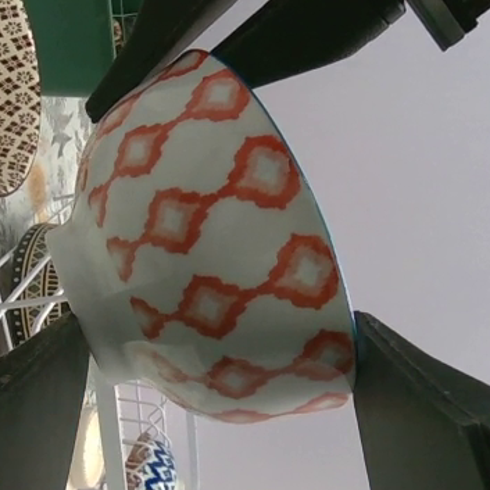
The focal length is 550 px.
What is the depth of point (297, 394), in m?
0.14
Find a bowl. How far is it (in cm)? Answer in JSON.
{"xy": [192, 250], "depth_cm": 12.6}
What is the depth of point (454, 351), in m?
0.74
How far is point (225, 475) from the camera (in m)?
0.83
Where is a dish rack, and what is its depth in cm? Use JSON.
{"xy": [133, 410], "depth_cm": 79.9}
